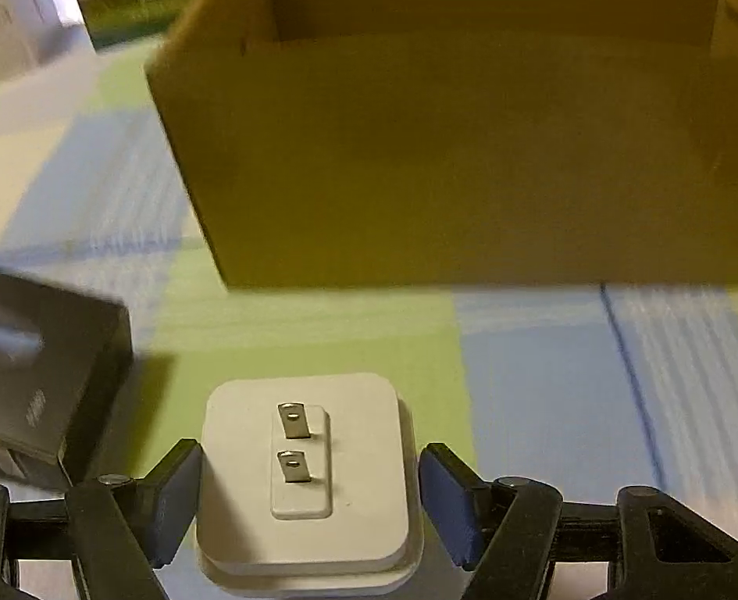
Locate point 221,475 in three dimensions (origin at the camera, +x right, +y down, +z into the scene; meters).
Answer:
(-0.034, 0.041, 0.130)

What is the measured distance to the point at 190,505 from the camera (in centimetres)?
11.9

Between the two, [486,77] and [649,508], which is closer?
[649,508]

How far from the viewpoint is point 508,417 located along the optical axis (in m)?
0.232

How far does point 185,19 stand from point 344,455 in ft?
0.652

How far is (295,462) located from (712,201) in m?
0.211

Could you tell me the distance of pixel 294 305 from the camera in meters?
0.282

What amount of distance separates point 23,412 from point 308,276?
14.4 centimetres

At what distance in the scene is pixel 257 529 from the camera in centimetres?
12.1

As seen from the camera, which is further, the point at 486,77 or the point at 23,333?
the point at 23,333

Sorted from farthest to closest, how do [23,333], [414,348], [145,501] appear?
[414,348] > [23,333] > [145,501]

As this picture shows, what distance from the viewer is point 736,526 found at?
18.6cm

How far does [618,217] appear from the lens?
0.238m

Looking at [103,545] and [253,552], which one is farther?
[253,552]

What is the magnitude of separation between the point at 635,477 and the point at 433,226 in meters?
0.134

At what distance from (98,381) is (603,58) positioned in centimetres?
22.9

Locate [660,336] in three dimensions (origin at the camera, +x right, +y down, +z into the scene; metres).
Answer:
(0.137, 0.016, 0.251)

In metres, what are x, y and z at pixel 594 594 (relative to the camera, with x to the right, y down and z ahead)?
(0.079, 0.099, 0.172)

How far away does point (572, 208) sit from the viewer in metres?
0.236

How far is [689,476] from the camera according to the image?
20.4 centimetres

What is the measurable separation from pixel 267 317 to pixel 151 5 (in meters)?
0.419

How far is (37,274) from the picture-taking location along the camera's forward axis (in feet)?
1.033

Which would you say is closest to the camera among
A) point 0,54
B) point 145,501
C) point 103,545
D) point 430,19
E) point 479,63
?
point 103,545
